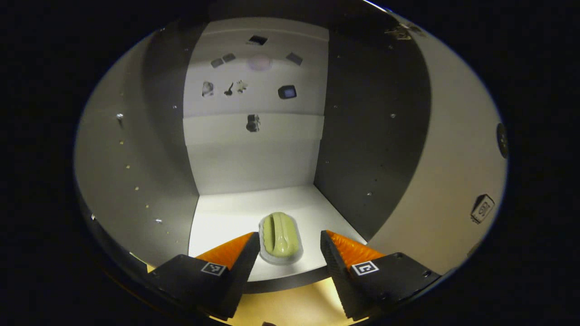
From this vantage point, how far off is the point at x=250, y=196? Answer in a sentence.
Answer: Looking through the camera, the point at x=250, y=196 is about 40.5 cm away.
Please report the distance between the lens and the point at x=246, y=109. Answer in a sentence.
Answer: The photo places the point at x=246, y=109 at a depth of 33.3 cm.
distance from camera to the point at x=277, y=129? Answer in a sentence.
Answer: Relative to the camera, the point at x=277, y=129 sits at a depth of 37.2 cm.
